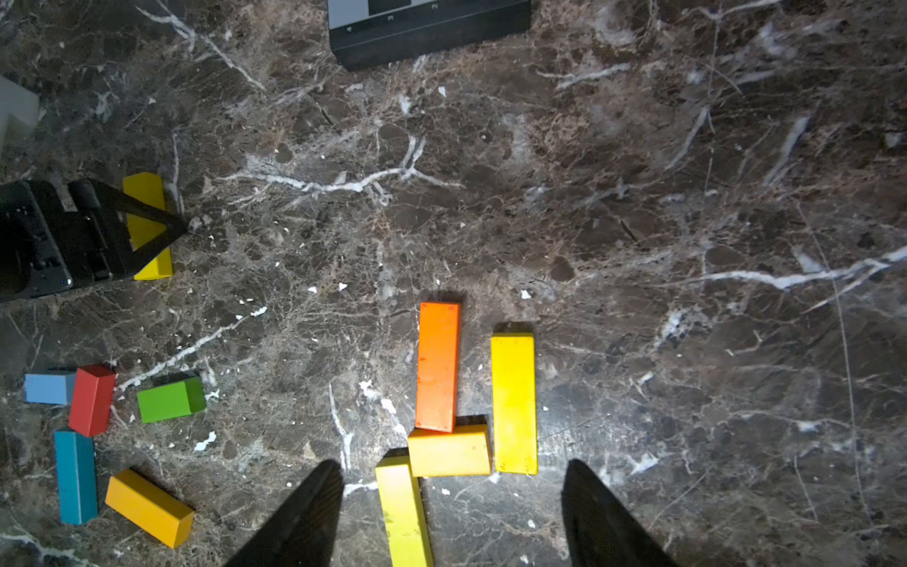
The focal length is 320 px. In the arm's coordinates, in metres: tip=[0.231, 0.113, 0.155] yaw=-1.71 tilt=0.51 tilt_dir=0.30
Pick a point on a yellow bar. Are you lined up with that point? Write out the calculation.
Yellow bar: at (511, 345)
Where the gripper would land: (495, 365)
Gap right in the image: about 0.011 m
Gap up in the image: about 0.014 m
Image right, in the arm's axes = (cos(yaw), sin(yaw)) = (cos(-1.71), sin(-1.71)) = (-0.139, -0.990)
Image up, in the arm's axes = (-sin(yaw), cos(yaw)) = (0.990, -0.139)
Move = gap right * image right + gap up * image up = 0.011 * (-0.139, -0.990) + 0.014 * (0.990, -0.139) = (0.012, -0.013) m
Goal = tip + move = (0.231, 0.113) + (0.012, -0.013) = (0.243, 0.100) m
Length of the move = sqrt(0.012^2 + (-0.013)^2) = 0.018 m
Lined up (within 0.02 m)? 0.018 < 0.02, so yes
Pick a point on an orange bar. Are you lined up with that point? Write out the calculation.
Orange bar: at (439, 315)
Where the gripper would land: (495, 365)
Gap right in the image: about -0.041 m
Gap up in the image: about 0.033 m
Image right, in the arm's axes = (cos(yaw), sin(yaw)) = (cos(-1.71), sin(-1.71)) = (-0.139, -0.990)
Image up, in the arm's axes = (-sin(yaw), cos(yaw)) = (0.990, -0.139)
Move = gap right * image right + gap up * image up = -0.041 * (-0.139, -0.990) + 0.033 * (0.990, -0.139) = (0.038, 0.036) m
Goal = tip + move = (0.231, 0.113) + (0.038, 0.036) = (0.269, 0.149) m
Length of the move = sqrt(0.038^2 + 0.036^2) = 0.052 m
Lined up (within 0.02 m)? 0.052 >= 0.02, so no
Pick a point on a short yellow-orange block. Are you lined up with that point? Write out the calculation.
Short yellow-orange block: at (137, 499)
Where the gripper would land: (495, 365)
Gap right in the image: about -0.343 m
Gap up in the image: about -0.139 m
Image right, in the arm's axes = (cos(yaw), sin(yaw)) = (cos(-1.71), sin(-1.71)) = (-0.139, -0.990)
Image up, in the arm's axes = (-sin(yaw), cos(yaw)) = (0.990, -0.139)
Move = gap right * image right + gap up * image up = -0.343 * (-0.139, -0.990) + (-0.139) * (0.990, -0.139) = (-0.090, 0.359) m
Goal = tip + move = (0.231, 0.113) + (-0.090, 0.359) = (0.141, 0.472) m
Length of the move = sqrt((-0.090)^2 + 0.359^2) = 0.370 m
Lined up (within 0.02 m)? 0.370 >= 0.02, so no
